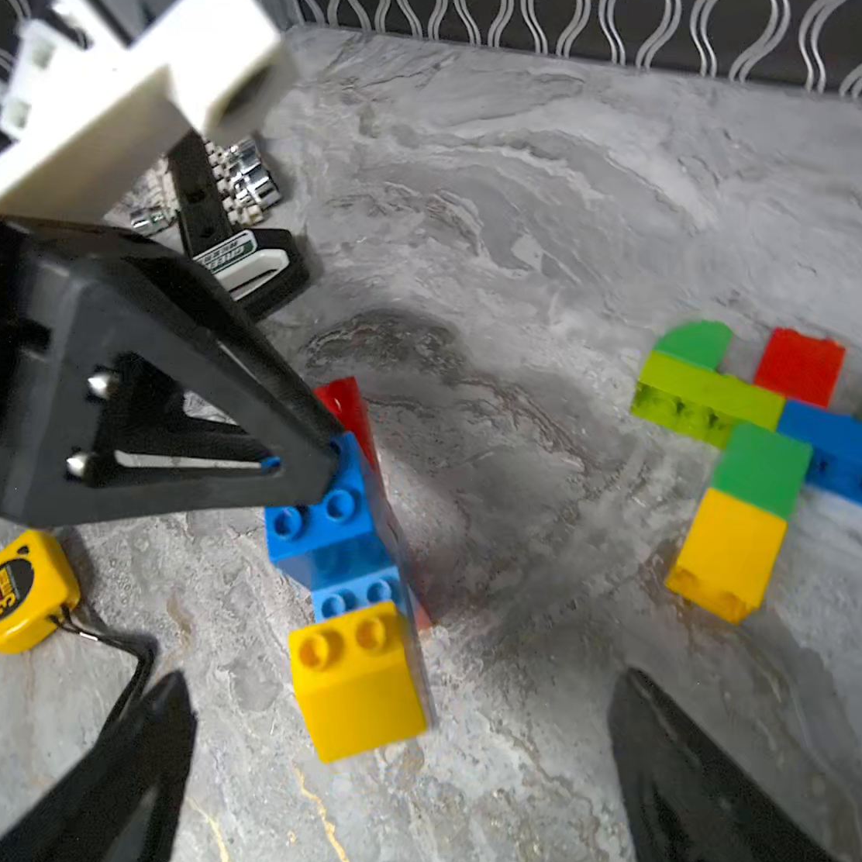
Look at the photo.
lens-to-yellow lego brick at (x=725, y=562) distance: 22 cm.
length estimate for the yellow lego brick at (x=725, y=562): 5 cm.
